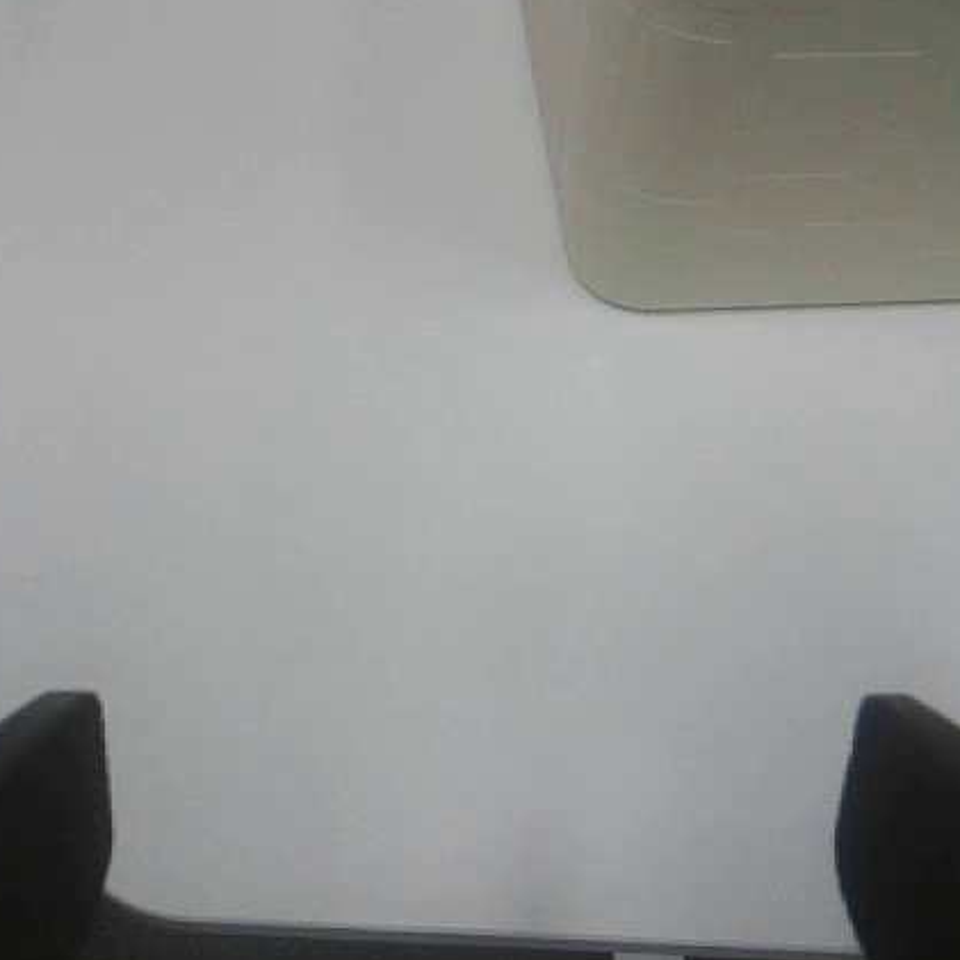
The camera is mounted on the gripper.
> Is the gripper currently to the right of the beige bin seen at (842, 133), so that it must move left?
No
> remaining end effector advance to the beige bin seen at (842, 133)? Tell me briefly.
Around 27.7 centimetres forward.
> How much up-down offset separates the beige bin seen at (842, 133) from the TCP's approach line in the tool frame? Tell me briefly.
4.5 centimetres up in the tool frame.
